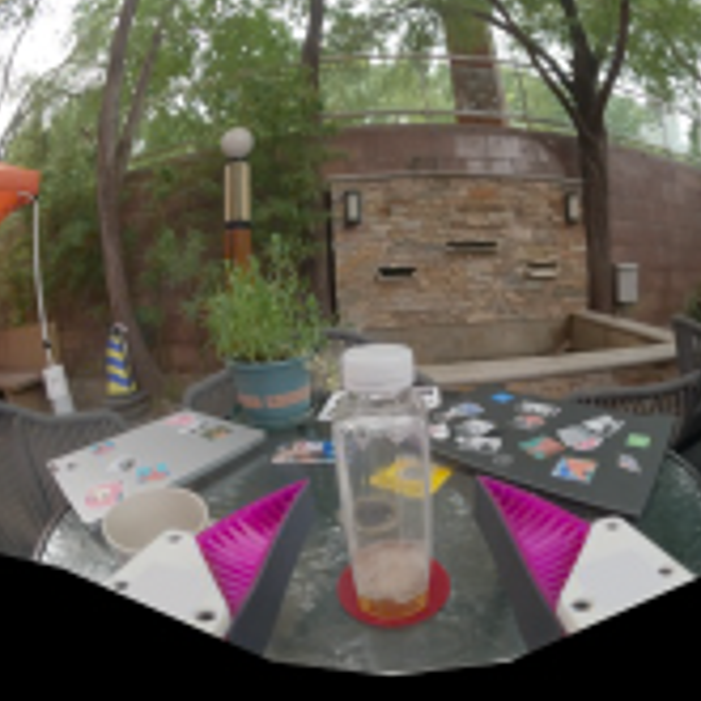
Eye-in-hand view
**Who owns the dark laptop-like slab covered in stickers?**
The photo doesn't show who owns it.

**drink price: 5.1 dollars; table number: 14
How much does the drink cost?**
5.1 dollars

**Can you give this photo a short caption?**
Gripper reaching toward a bottle on a patio table

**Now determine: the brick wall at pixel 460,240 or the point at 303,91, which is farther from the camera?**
the brick wall at pixel 460,240

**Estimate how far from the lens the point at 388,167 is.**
about 3.01 m

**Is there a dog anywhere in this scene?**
No, there's no dog.

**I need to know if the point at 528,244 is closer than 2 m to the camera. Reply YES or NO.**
NO

